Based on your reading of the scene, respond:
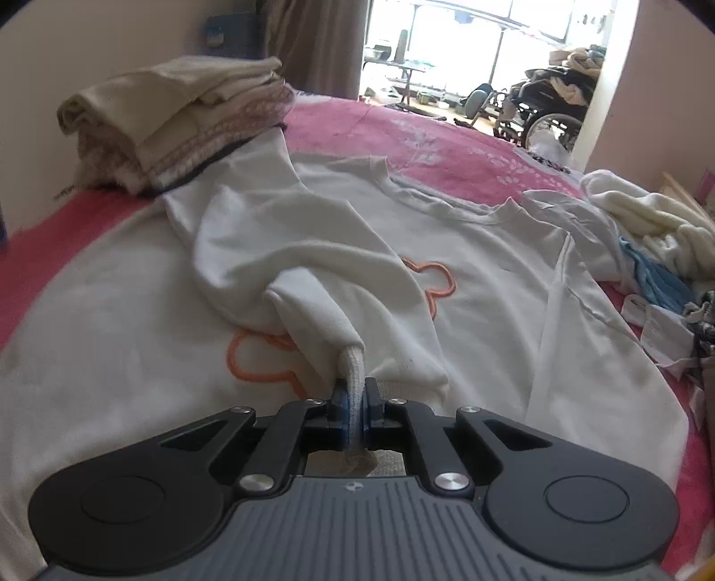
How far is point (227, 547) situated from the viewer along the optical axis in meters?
0.040

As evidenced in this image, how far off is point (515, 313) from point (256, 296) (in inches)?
7.79

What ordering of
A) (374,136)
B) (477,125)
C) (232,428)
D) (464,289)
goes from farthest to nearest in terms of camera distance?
(477,125) > (374,136) > (464,289) > (232,428)

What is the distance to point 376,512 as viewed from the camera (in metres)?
0.050

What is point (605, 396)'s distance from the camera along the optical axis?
0.202 meters

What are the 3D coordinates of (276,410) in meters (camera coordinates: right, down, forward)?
(-0.045, 0.058, 0.179)

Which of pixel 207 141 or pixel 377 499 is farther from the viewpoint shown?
pixel 207 141

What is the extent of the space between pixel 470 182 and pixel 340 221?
0.249 metres

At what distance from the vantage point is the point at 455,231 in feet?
1.074

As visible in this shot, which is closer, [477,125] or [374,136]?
[374,136]

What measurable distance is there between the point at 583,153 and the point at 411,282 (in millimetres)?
1690

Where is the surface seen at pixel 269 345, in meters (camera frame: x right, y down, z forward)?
(-0.055, 0.024, 0.208)

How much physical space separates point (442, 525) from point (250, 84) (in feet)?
1.559

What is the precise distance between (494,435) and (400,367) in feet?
0.294

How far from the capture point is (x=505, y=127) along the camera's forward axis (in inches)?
70.56

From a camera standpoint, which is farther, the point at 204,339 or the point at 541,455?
the point at 204,339

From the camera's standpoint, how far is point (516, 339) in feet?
0.761

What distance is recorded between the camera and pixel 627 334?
9.77 inches

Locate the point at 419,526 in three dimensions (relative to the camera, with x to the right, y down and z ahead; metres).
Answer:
(0.011, 0.036, 0.046)

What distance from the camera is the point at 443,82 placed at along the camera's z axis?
2.298 metres

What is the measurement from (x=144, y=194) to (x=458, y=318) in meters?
0.354

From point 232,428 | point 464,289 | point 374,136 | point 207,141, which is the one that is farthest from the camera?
point 374,136

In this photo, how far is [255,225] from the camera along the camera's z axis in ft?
0.886
